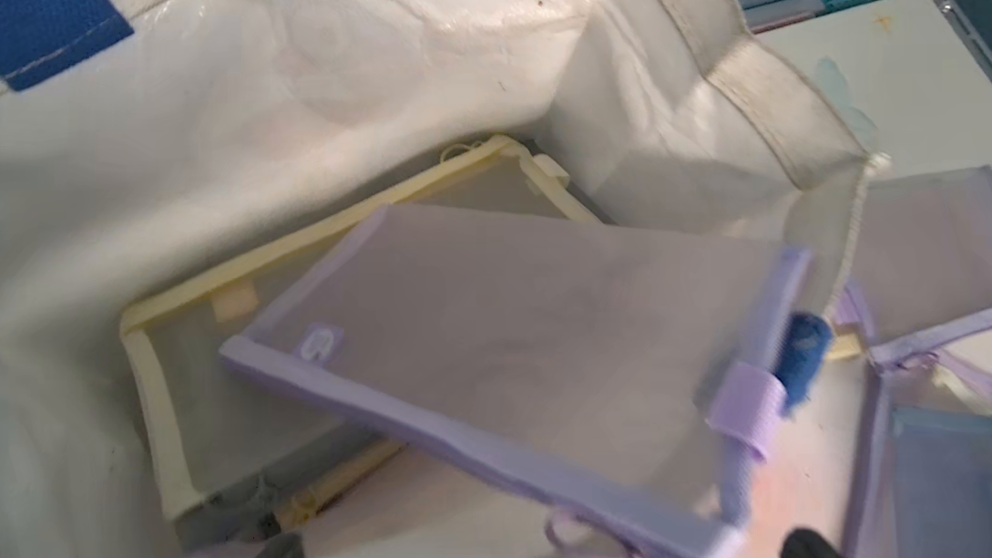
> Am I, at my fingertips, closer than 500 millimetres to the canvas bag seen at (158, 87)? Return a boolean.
True
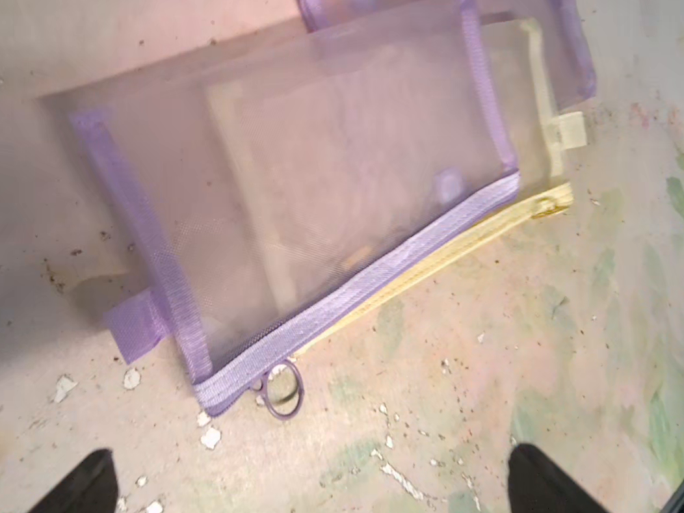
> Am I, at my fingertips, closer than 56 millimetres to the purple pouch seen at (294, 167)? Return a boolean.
False
